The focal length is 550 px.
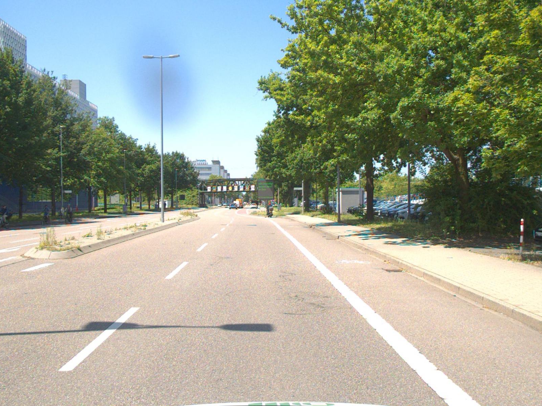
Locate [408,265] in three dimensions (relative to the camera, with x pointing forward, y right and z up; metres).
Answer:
(13.17, 3.29, -1.42)

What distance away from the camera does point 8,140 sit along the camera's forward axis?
47.7 metres

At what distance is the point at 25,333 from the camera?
6.26m

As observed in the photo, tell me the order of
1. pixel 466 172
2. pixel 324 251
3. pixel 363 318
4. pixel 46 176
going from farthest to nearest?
pixel 46 176 > pixel 466 172 > pixel 324 251 > pixel 363 318

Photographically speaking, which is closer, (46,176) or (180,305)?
(180,305)

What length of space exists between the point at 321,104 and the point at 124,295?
14.4m

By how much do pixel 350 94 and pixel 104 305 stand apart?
17828 millimetres

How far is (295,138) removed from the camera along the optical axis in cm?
3423

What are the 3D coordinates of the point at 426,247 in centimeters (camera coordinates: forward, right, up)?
(1728, 488, -133)

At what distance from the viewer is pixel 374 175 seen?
31475mm

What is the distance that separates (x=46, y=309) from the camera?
7.70m

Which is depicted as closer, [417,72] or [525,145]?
[525,145]

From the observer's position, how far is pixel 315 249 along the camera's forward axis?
18.1 meters

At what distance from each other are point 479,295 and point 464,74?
8.37 metres

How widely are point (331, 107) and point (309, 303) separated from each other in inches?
739

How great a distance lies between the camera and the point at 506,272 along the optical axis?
11.1m

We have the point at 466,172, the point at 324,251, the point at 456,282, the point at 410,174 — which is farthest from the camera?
the point at 410,174

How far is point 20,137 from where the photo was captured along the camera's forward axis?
48.1 m

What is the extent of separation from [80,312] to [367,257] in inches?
387

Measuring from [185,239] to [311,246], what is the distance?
543 centimetres

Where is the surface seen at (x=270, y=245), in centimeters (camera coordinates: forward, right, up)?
(1976, -4, -145)

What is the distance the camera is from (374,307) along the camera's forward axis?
8263mm

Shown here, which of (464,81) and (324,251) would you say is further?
(324,251)
